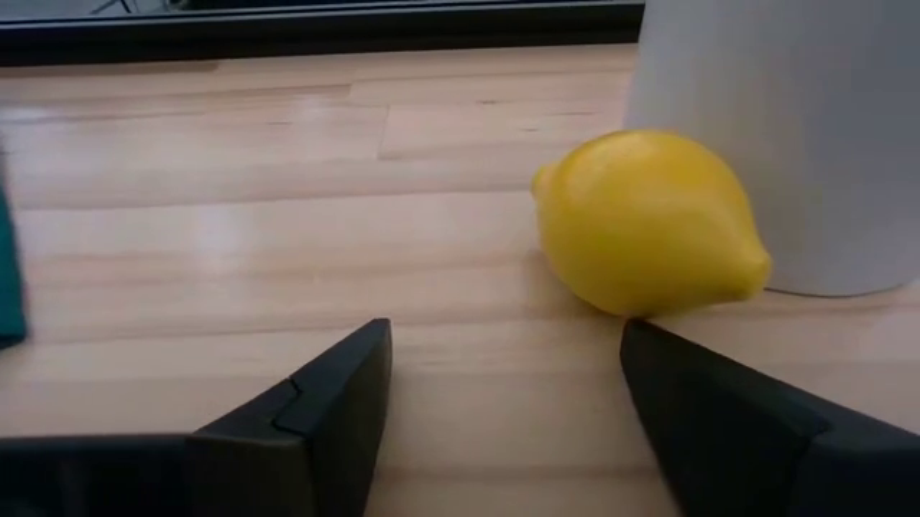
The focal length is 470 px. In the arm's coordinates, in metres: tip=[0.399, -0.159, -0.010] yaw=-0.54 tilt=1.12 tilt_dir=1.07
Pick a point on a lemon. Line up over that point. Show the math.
Lemon: at (650, 239)
Where the gripper would land: (501, 343)
Gap right in the image ≈ 0.029 m
Gap up in the image ≈ 0.002 m
Image right, in the arm's axes = (cos(yaw), sin(yaw)) = (cos(-0.54), sin(-0.54)) = (0.858, -0.514)
Image up, in the arm's axes = (-sin(yaw), cos(yaw)) = (0.514, 0.858)
Move = gap right × image right + gap up × image up = 0.029 × (0.858, -0.514) + 0.002 × (0.514, 0.858) = (0.026, -0.013) m
Goal = tip + move = (0.399, -0.159) + (0.026, -0.013) = (0.425, -0.172) m
Distance to move = √(0.026² + (-0.013)²) = 0.029 m
Lined up before the move (within 0.02 m)? 0.029 ≥ 0.02, so no
